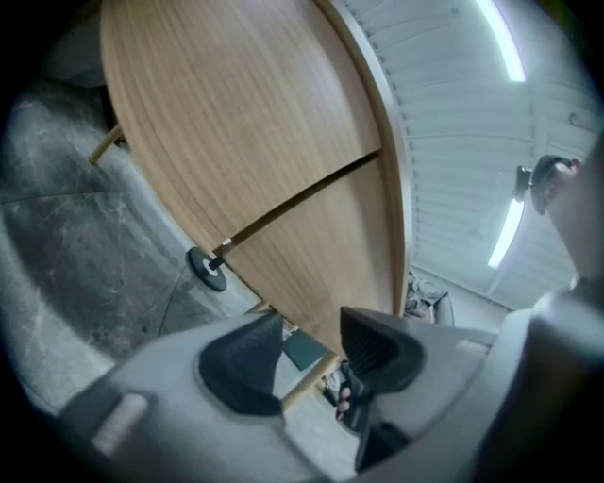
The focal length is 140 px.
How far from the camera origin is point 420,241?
2.57 meters

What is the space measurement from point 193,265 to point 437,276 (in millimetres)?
3853

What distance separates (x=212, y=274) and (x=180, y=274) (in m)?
0.22

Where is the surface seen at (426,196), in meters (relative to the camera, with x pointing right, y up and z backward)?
(2.016, 0.689, -1.984)

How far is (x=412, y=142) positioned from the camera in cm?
163.2

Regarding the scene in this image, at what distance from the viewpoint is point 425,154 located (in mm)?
1590

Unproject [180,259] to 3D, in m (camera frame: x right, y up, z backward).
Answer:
(-0.515, -0.094, -0.458)

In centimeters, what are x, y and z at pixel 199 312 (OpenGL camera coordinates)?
(-36.1, -25.3, -37.2)

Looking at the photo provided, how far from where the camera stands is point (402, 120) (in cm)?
148.6

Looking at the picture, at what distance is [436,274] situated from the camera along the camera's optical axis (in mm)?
2364

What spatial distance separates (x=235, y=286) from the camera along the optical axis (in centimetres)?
86.4

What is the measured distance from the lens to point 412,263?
111.13 inches

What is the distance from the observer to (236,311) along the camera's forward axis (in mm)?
618

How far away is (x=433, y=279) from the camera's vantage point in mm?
2421

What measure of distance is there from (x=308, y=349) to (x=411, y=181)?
8.785 ft
